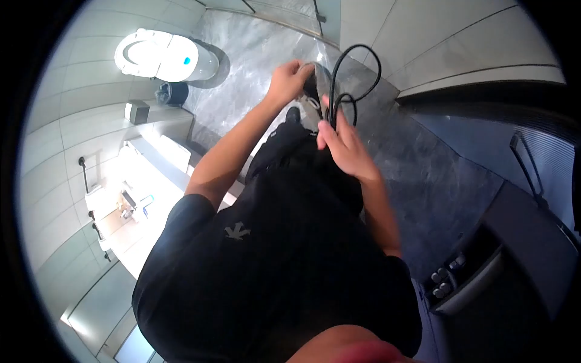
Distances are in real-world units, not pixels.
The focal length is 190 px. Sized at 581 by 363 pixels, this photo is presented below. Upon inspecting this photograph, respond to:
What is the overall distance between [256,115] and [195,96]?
1.661m

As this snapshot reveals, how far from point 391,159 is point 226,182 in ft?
4.393

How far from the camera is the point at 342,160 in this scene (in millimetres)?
292

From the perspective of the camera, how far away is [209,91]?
1388 mm

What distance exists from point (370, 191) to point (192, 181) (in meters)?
0.336

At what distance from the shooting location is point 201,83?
1.356 m

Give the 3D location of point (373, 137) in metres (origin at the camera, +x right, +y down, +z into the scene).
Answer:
(0.530, -0.383, 1.295)

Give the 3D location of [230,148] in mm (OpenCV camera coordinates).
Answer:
(-135, -73, 316)

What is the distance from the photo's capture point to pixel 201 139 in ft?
5.094

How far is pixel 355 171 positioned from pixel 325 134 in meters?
0.078

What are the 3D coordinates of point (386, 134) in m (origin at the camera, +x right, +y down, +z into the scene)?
(0.639, -0.410, 1.279)

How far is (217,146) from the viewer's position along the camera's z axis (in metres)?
0.314

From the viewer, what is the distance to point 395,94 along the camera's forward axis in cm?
113.2

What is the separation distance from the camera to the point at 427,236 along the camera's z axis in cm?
155.2

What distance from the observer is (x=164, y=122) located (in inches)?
55.35

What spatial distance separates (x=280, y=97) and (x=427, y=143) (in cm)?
141.0

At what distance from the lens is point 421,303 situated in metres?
1.416
